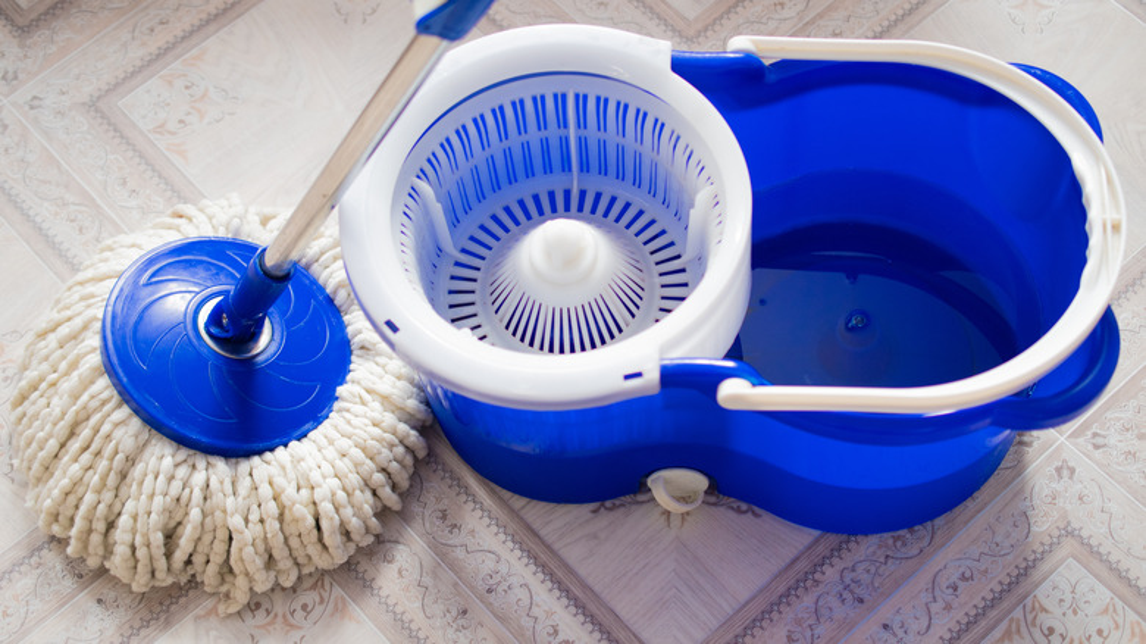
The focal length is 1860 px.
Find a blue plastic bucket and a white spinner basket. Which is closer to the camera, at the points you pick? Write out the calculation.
Blue plastic bucket: at (842, 305), depth ~ 124.4 cm
White spinner basket: at (553, 222), depth ~ 109.4 cm
Depths: 109.4 < 124.4
Closer to the camera: white spinner basket
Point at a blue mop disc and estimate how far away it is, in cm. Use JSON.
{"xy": [207, 374], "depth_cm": 114.8}
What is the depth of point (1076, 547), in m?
1.200
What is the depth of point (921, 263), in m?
1.249
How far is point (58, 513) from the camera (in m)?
1.163
